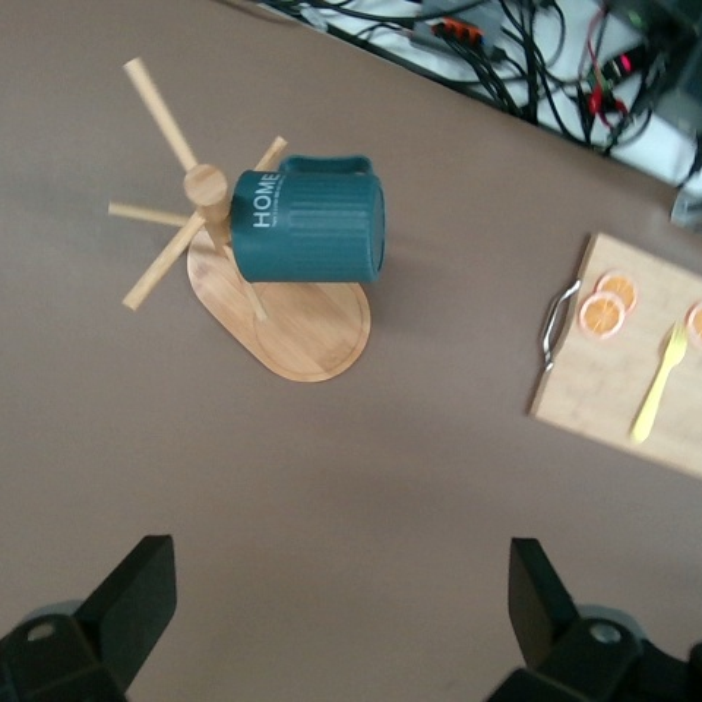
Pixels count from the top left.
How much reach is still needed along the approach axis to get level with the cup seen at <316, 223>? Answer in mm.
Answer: About 230 mm along the axis.
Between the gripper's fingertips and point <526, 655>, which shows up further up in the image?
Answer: In the image, the gripper's fingertips appear further up.
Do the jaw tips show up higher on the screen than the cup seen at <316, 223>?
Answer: No.
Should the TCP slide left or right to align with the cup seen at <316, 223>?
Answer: Left.
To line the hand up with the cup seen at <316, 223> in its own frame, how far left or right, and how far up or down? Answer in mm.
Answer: Go 31 mm to the left and 133 mm up.
